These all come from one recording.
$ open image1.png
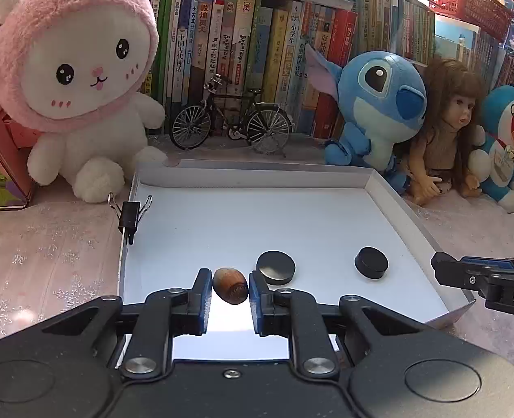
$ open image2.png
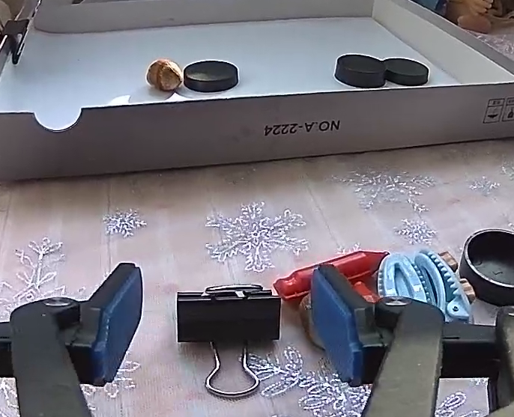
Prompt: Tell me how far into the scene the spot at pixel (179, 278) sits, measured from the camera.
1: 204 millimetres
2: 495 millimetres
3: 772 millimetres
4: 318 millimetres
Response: 1: 204 millimetres

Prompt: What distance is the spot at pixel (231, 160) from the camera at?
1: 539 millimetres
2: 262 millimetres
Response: 2: 262 millimetres

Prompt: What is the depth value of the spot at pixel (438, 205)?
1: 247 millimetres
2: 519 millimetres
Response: 1: 247 millimetres

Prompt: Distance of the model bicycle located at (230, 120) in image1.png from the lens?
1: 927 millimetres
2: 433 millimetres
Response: 2: 433 millimetres

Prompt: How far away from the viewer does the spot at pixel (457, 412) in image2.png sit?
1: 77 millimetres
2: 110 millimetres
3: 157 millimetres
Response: 3: 157 millimetres

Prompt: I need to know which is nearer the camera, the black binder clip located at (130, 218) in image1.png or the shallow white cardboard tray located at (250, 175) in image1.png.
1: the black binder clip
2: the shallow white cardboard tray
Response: 1: the black binder clip

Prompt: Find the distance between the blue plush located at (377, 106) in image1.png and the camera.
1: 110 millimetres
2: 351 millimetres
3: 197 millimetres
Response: 2: 351 millimetres

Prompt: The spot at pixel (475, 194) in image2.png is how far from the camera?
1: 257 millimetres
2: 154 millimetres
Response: 1: 257 millimetres

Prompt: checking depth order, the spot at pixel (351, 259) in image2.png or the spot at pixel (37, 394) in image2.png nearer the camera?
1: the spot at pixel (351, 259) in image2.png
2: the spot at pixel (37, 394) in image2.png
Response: 2: the spot at pixel (37, 394) in image2.png

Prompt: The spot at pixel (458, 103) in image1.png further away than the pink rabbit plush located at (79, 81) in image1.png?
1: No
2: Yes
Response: 2: Yes

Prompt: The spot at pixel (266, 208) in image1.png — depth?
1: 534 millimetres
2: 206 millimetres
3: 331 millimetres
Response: 3: 331 millimetres

